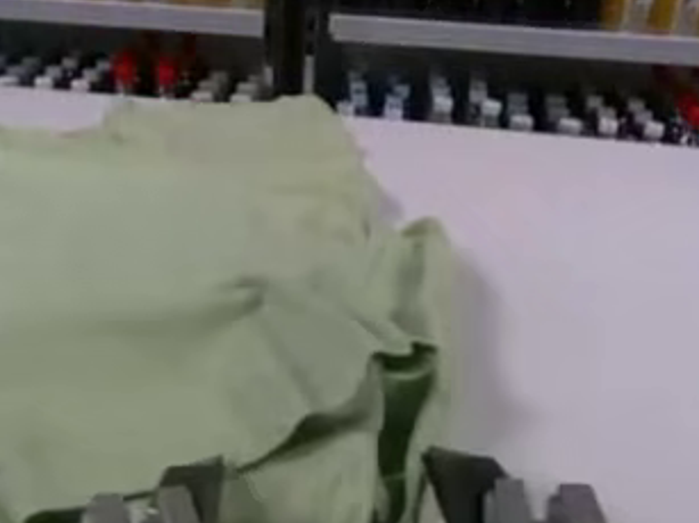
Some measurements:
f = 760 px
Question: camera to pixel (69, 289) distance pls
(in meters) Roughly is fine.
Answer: 0.34 meters

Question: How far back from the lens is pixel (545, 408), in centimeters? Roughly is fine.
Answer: 30 centimeters

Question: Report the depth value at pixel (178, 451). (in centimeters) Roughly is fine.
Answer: 26 centimeters

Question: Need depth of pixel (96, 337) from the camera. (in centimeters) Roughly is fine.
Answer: 31 centimeters

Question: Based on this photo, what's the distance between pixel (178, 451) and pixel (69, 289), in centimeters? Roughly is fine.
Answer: 12 centimeters

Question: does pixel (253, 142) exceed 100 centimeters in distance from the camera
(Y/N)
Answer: N

